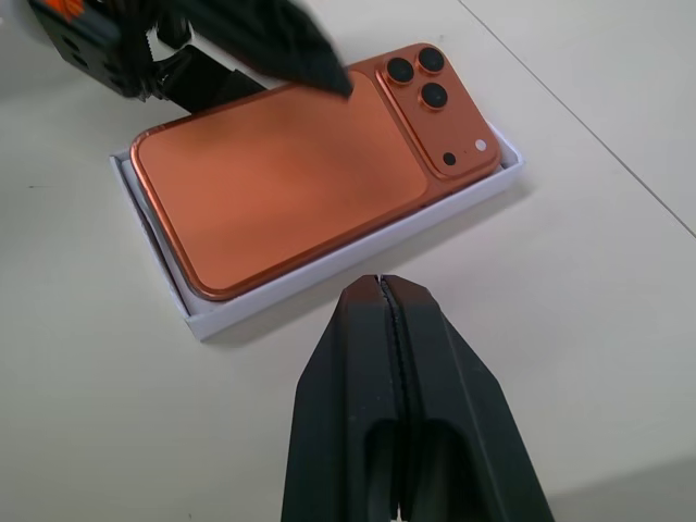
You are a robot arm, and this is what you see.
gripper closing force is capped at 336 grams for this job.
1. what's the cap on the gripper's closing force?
336 grams
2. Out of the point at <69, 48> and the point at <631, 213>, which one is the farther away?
point at <631, 213>
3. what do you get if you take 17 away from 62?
45
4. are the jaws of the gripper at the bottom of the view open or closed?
closed
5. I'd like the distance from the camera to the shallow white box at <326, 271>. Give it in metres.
0.185
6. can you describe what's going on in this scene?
an orange phone is lying back side up in a shallow white box on a pale tabletop. a dark gripper points in from the bottom edge, and another dark robotic part reaches in from the top left, partly over the phone.
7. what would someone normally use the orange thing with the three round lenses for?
calls, messages and taking photos
